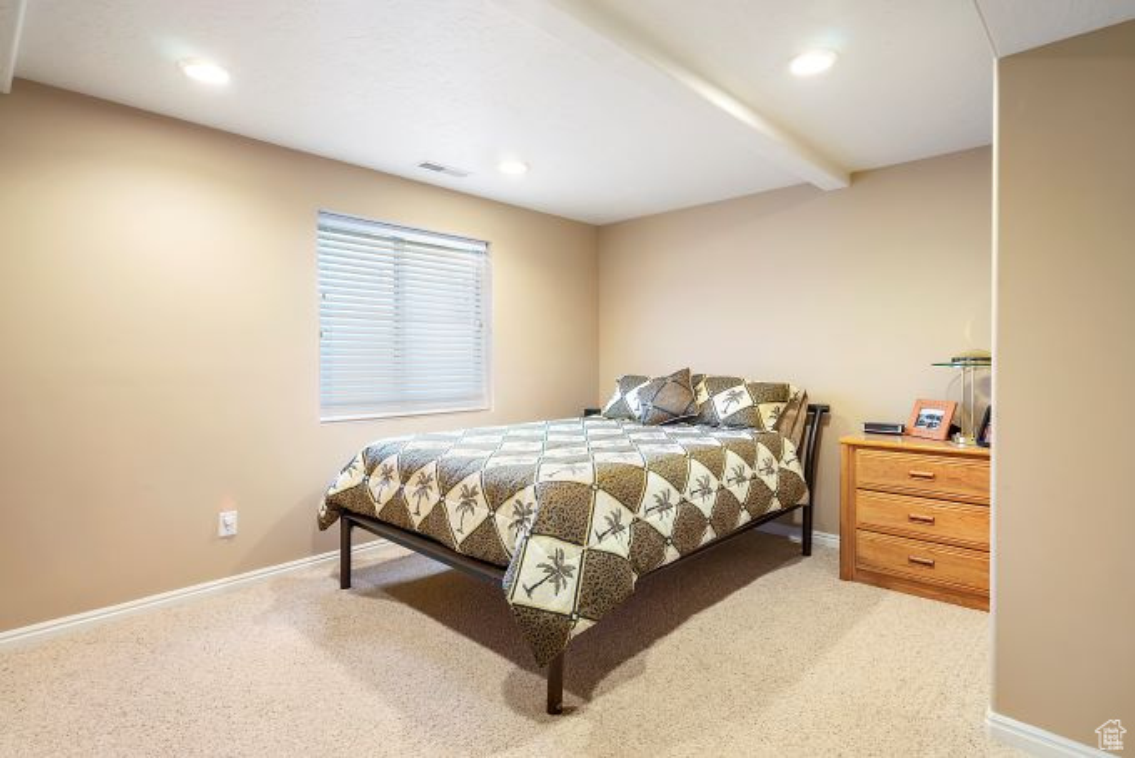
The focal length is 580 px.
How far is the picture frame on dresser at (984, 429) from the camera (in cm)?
275.4
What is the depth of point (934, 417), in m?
3.008
